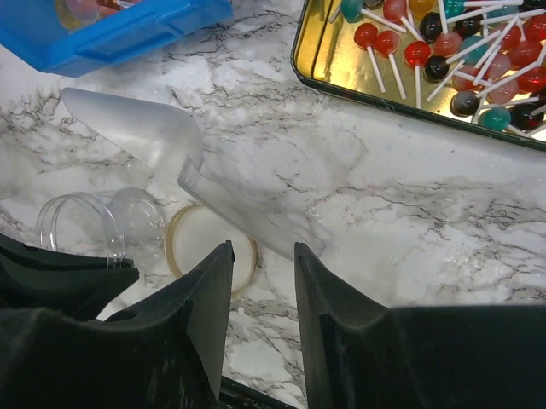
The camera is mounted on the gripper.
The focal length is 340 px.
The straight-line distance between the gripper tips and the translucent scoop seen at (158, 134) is 12.8 centimeters.
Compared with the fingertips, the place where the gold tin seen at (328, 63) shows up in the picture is higher.
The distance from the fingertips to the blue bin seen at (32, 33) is 23.6 centimeters.
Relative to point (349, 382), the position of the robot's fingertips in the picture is higher.
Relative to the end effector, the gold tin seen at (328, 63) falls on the right.
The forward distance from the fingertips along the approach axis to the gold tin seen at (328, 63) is 13.6 centimeters.
